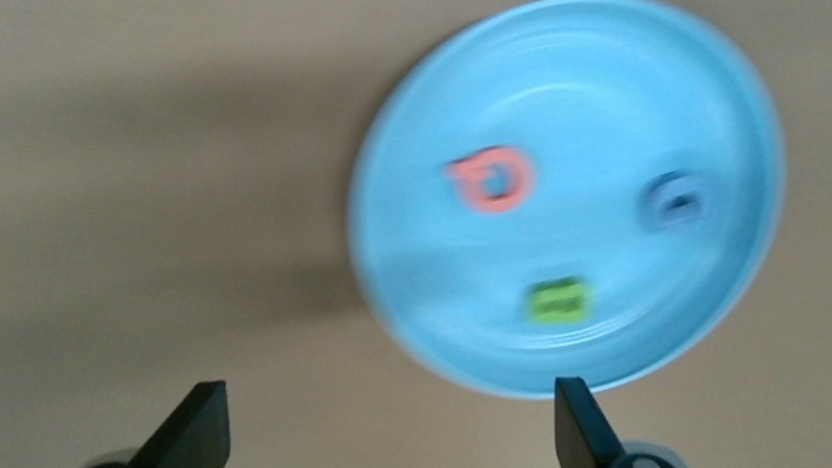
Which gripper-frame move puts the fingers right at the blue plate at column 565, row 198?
Right 80 mm, up 41 mm, forward 115 mm
